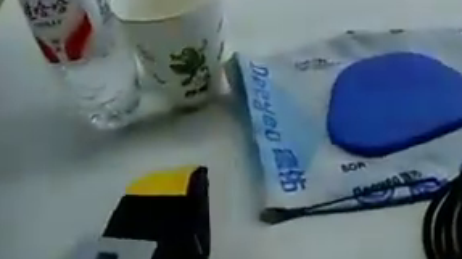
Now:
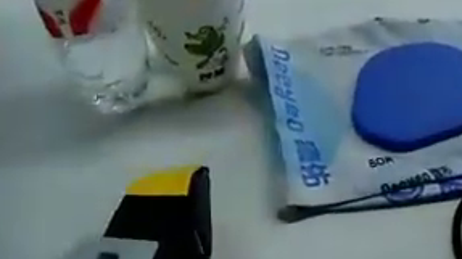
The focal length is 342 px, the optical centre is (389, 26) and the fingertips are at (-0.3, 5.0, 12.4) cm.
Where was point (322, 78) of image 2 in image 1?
[298, 90]
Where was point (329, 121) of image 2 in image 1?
[305, 130]
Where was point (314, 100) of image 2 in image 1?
[291, 111]
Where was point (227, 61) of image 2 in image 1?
[210, 79]
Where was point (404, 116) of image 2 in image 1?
[378, 123]
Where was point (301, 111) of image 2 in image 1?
[279, 122]
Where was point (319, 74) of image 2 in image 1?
[295, 87]
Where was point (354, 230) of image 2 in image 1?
[330, 231]
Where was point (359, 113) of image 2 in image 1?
[334, 122]
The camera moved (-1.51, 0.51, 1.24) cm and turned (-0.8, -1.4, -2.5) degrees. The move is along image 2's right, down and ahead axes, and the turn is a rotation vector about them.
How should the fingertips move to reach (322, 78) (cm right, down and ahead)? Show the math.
In image 1: (298, 90)
Lens distortion: too large to triangulate
Depth by eye ≈ 20.3 cm
Right of the camera = (x - centre x) · depth / focal length = (322 - 389) · 20.3 / 342 = -4.0 cm
Down from the camera = (y - centre y) · depth / focal length = (78 - 26) · 20.3 / 342 = 3.1 cm
From the fingertips = (right, down, depth) - fingertips = (-4.0, 3.1, 20.3) - (-0.3, 5.0, 12.4) = (-3.7, -1.9, 7.9) cm
Would closing now pinch that exact spot? no
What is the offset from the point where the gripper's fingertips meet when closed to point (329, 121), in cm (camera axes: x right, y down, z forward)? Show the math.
In image 1: (305, 130)
Lens distortion: too large to triangulate
Depth by eye ≈ 18.5 cm
Right of the camera ≈ -3.4 cm
Down from the camera ≈ 5.3 cm
From the fingertips = (right, down, depth) - fingertips = (-3.4, 5.3, 18.5) - (-0.3, 5.0, 12.4) = (-3.1, 0.3, 6.1) cm
Would closing now pinch that exact spot? no
